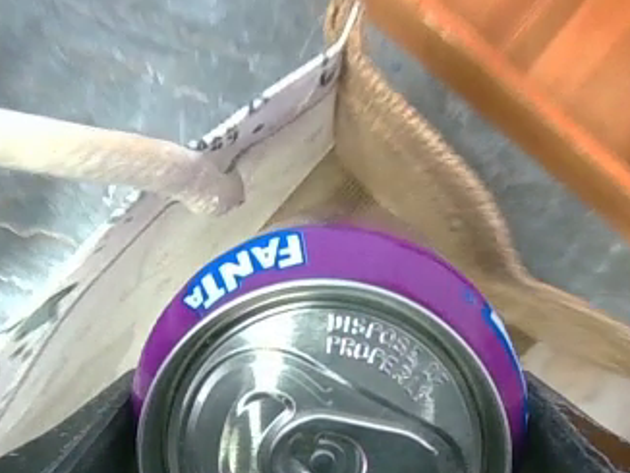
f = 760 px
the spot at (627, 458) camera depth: 3.8 in
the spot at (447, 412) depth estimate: 4.2 in
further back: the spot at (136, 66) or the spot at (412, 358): the spot at (136, 66)
